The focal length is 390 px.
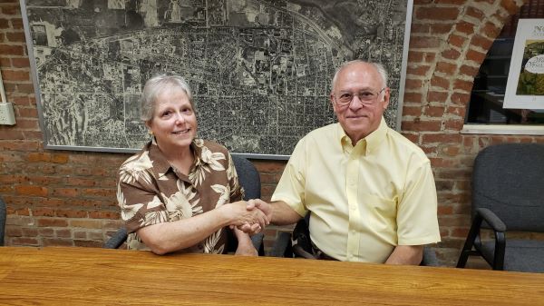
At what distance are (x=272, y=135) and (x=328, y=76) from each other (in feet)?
1.62

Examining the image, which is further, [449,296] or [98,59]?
[98,59]

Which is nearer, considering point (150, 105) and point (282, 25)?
point (150, 105)

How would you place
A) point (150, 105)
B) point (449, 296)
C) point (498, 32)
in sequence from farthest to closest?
point (498, 32), point (150, 105), point (449, 296)

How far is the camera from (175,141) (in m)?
1.64

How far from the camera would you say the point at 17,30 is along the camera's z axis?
241cm

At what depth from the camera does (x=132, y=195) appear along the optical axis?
1520mm

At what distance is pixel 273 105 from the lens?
2.36 meters

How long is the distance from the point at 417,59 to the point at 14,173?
2767mm

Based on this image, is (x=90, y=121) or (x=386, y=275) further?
(x=90, y=121)

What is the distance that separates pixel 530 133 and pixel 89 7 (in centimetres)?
272

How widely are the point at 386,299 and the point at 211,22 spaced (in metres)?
1.74

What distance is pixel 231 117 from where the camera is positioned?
2.41 meters

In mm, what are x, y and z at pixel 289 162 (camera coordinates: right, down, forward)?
(89, 50, 1961)

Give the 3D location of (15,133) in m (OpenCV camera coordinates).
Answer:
(-1.73, -0.13, 2.63)

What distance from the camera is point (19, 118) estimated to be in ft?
8.50

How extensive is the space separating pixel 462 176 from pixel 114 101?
222cm

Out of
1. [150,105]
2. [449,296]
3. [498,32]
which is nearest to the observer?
[449,296]

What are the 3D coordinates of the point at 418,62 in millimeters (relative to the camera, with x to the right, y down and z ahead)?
(838, -519, 2236)

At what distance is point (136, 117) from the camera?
2477 millimetres

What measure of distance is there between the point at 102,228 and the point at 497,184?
259cm

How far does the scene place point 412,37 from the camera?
220cm

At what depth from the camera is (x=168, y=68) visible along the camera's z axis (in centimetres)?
235
